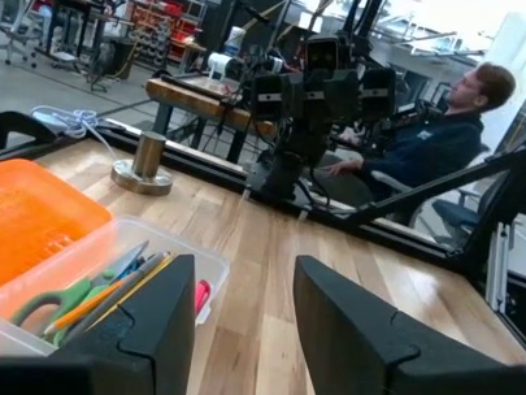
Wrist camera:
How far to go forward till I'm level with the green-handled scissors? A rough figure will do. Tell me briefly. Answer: About 21 cm along the axis.
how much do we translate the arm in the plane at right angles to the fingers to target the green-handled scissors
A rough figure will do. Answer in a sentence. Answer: That's 12 cm left and 13 cm down.
